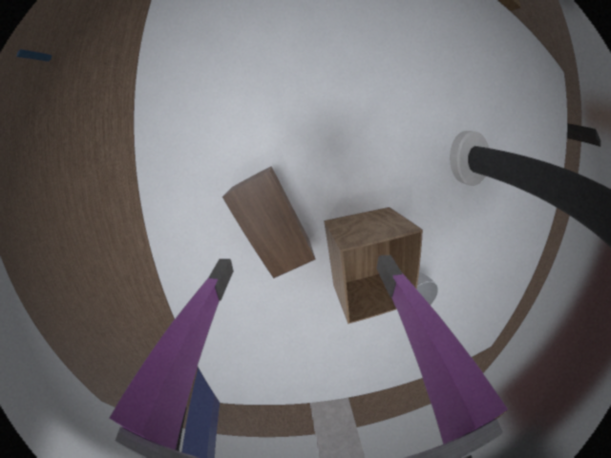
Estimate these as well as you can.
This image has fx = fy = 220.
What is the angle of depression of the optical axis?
67°.
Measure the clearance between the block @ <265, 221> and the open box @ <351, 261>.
2.3 centimeters.
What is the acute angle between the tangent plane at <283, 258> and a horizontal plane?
0°.
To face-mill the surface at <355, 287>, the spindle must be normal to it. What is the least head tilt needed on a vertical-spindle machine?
90°.
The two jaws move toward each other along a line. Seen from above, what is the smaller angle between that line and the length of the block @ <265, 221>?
66°.
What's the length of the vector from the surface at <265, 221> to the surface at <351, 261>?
15.5 centimeters.
